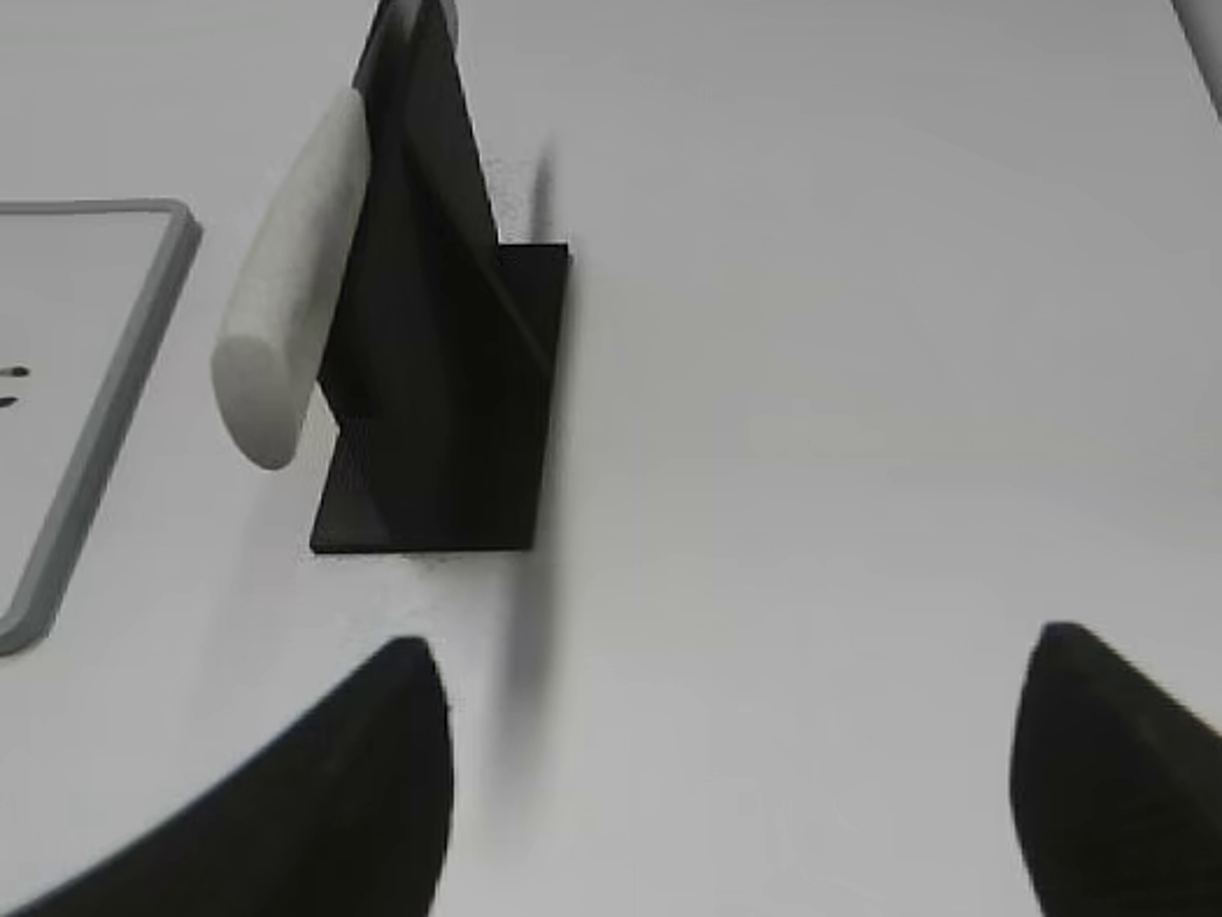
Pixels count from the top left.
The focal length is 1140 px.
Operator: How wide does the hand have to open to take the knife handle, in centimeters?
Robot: 2.5 cm
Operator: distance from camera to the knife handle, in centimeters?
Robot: 28.4 cm
